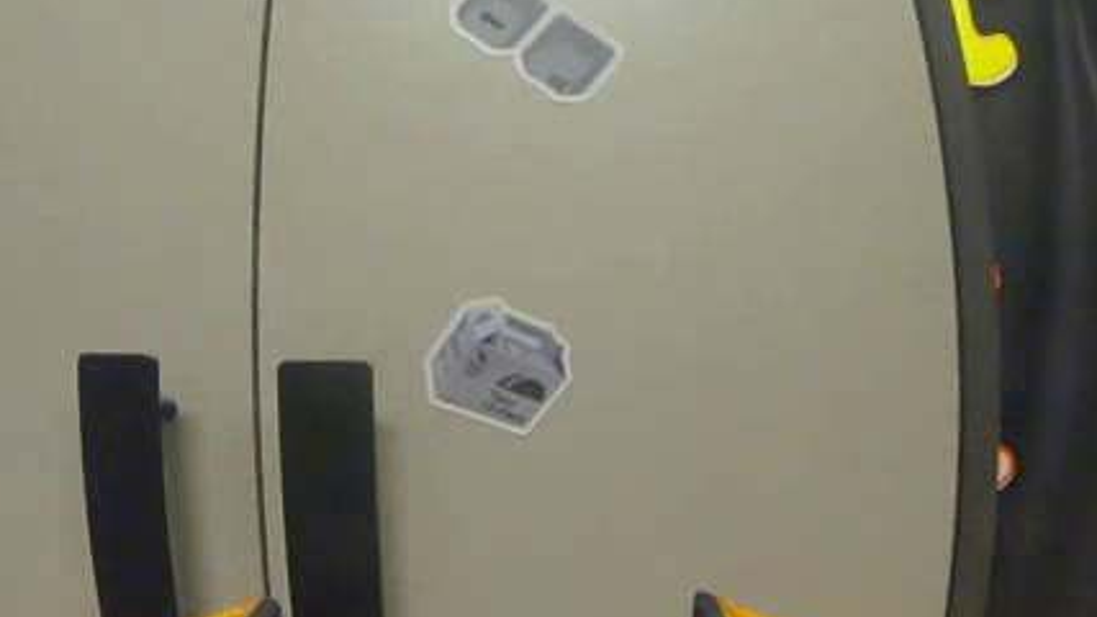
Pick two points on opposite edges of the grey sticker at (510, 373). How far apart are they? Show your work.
True size ≈ 4.5 cm
Opposite edges: (439, 336), (555, 397)
Size in the image = √((555 − 439)² + (397 − 336)²) = 131 px
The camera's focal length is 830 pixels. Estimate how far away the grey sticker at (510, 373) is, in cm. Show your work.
Depth = focal length × true size ÷ size in the image = 830 × 4.5 ÷ 131 = 28.5 cm
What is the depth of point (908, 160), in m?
0.27
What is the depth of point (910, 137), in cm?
27.0
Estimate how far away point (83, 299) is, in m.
0.28
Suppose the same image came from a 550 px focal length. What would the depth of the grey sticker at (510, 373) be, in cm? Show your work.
Depth = focal length × true size ÷ size in the image = 550 × 4.5 ÷ 131 = 18.9 cm
